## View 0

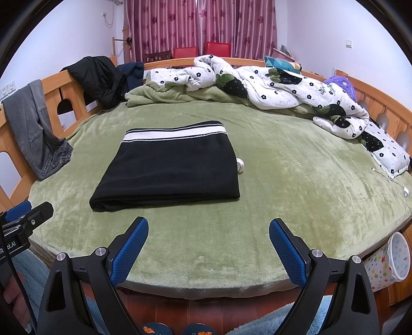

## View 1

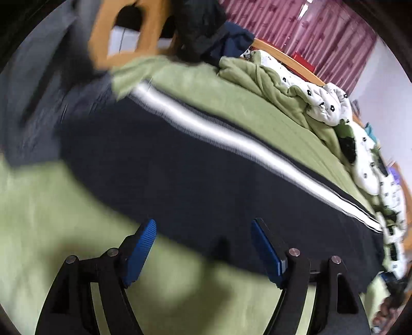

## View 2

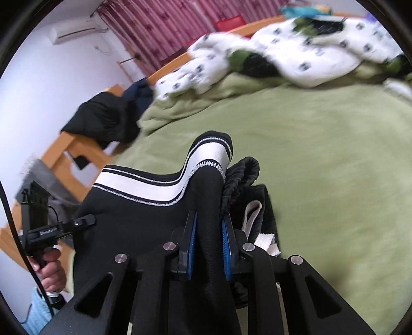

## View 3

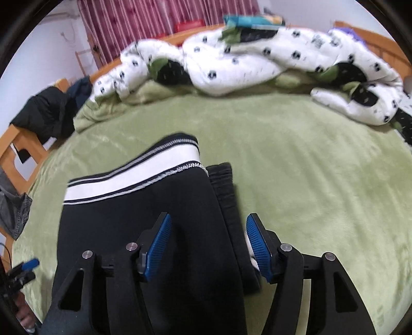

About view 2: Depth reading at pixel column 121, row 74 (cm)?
165.5 cm.
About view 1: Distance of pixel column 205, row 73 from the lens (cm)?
51.6 cm.
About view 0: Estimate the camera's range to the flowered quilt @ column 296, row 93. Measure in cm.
67.0 cm.
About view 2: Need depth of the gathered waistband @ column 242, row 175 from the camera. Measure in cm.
14.5 cm.
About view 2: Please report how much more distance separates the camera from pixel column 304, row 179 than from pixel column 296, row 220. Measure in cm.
3.1 cm.
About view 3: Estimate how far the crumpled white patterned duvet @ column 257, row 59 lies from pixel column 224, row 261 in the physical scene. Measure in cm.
50.4 cm.
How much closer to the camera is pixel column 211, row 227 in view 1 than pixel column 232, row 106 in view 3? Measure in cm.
24.1 cm.
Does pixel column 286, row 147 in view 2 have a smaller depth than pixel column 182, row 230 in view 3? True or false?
False.
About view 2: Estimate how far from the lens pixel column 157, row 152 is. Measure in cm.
56.7 cm.
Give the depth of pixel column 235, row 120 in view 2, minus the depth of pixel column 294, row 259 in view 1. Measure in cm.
36.7 cm.
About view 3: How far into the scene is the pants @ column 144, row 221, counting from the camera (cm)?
12.8 cm.
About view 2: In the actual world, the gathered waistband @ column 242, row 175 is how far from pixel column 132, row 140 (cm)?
94.9 cm.
